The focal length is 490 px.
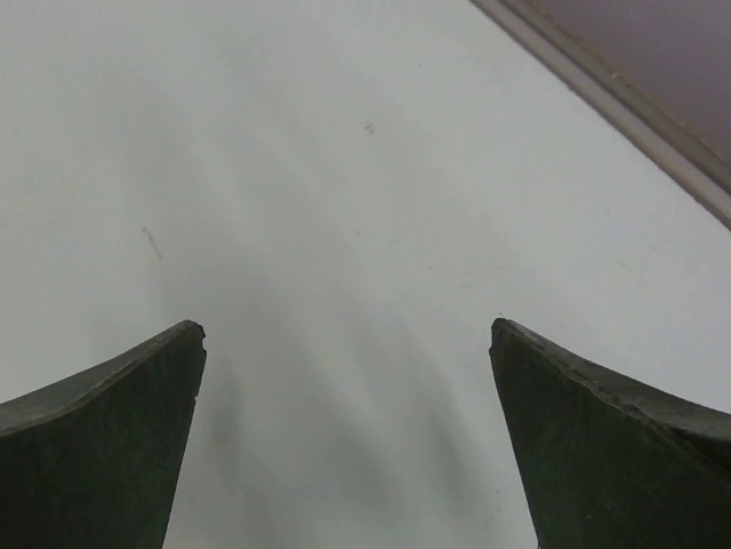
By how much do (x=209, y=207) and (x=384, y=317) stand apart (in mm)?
121

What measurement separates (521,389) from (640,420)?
49 mm

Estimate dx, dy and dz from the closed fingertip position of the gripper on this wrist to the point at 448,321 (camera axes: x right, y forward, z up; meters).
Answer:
(0.045, 0.088, -0.005)

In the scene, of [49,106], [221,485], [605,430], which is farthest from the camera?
[49,106]

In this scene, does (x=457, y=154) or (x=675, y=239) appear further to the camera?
(x=457, y=154)

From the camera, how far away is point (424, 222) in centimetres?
26.0

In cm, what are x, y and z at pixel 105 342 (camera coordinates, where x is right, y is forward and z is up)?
(-13.7, 25.2, -3.6)

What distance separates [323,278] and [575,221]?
13.0cm

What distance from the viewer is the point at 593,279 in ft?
0.78

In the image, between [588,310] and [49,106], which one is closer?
[588,310]

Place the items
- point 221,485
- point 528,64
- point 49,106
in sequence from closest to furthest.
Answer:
point 221,485
point 528,64
point 49,106

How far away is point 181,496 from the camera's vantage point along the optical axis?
21.9 cm

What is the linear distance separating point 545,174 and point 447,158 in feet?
0.17

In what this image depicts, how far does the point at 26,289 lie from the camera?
0.27m

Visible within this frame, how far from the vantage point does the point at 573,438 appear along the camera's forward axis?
97mm

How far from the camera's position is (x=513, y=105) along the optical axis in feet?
0.93

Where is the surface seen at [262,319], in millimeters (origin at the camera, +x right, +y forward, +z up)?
(-53, 248, -23)

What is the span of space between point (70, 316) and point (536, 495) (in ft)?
0.82

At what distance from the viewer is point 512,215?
0.840 feet

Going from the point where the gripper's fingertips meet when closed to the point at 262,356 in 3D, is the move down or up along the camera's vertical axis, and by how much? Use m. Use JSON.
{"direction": "down", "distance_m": 0.023}

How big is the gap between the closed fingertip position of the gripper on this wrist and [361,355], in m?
0.09

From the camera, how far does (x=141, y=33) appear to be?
0.34 meters

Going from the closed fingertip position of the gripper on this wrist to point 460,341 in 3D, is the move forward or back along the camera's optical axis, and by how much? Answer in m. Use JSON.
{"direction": "forward", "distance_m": 0.084}

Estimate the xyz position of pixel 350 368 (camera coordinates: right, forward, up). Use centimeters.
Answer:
(-0.8, 23.4, -4.5)

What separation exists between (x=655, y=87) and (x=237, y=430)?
0.31 metres

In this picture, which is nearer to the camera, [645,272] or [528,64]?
[645,272]

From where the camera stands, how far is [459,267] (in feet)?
0.81
